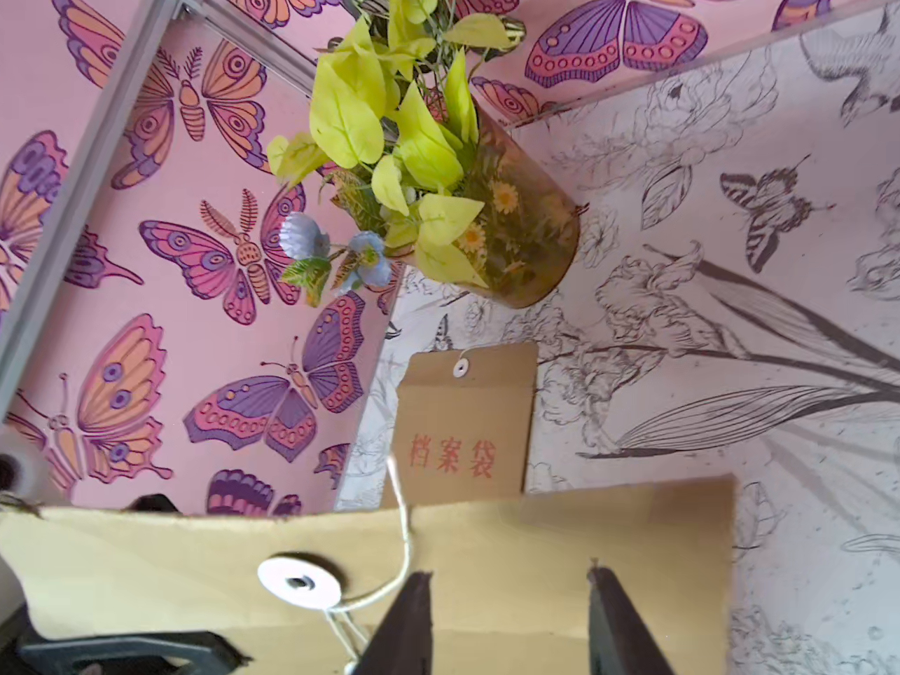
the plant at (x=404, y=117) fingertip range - 38.5 cm.
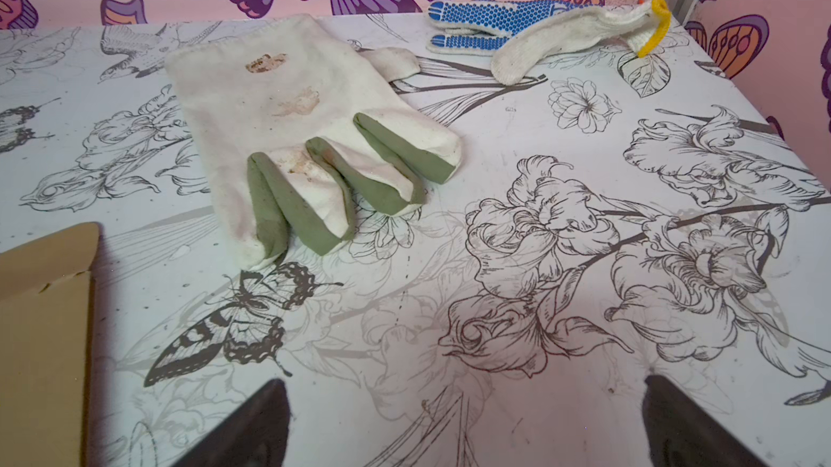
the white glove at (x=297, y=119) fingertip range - 23.3 cm.
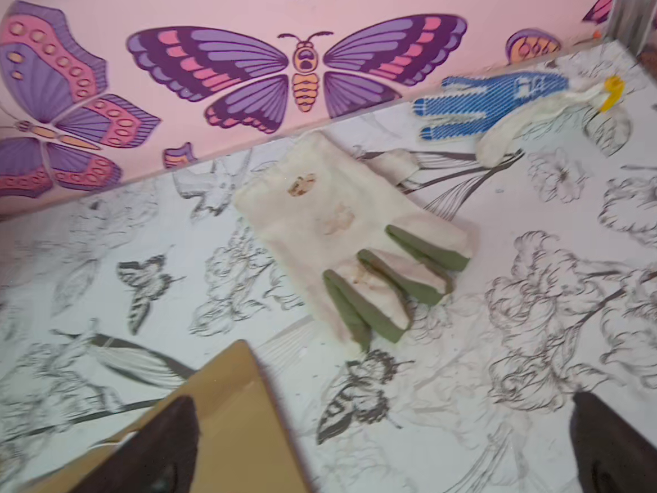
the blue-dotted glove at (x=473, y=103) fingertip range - 38.0 cm.
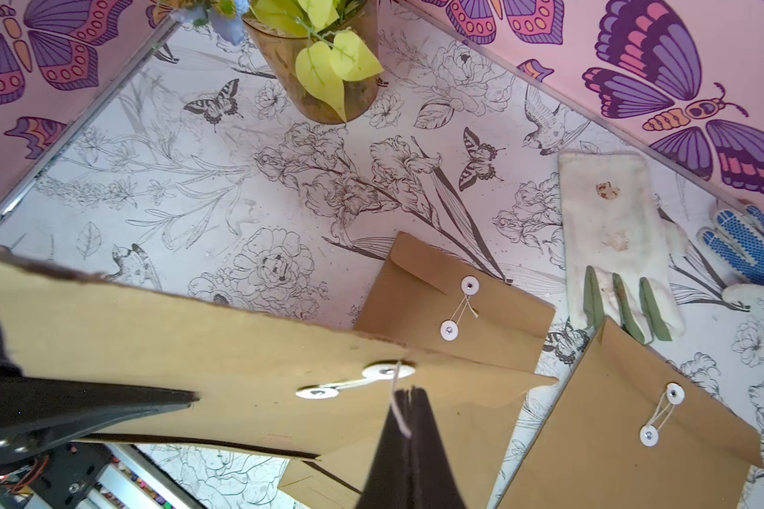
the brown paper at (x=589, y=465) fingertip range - 42.5 cm.
